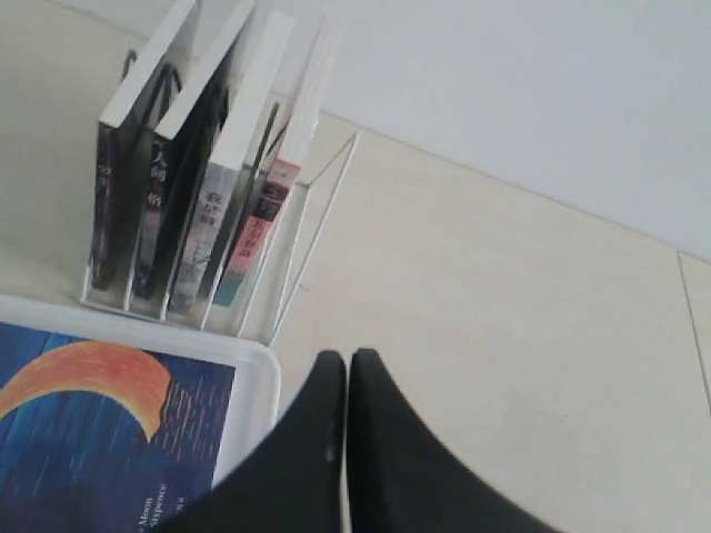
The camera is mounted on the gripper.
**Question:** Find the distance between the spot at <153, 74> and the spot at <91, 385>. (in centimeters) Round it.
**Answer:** I'd say 24 cm.

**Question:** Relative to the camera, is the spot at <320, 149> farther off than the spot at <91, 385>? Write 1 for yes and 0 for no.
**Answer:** 1

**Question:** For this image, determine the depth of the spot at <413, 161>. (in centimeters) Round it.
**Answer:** 67 cm or so.

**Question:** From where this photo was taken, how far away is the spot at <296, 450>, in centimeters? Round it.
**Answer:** I'd estimate 8 cm.

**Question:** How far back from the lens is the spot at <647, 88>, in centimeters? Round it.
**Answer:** Estimated at 55 cm.

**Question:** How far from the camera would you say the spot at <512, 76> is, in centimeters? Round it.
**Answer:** About 57 cm.

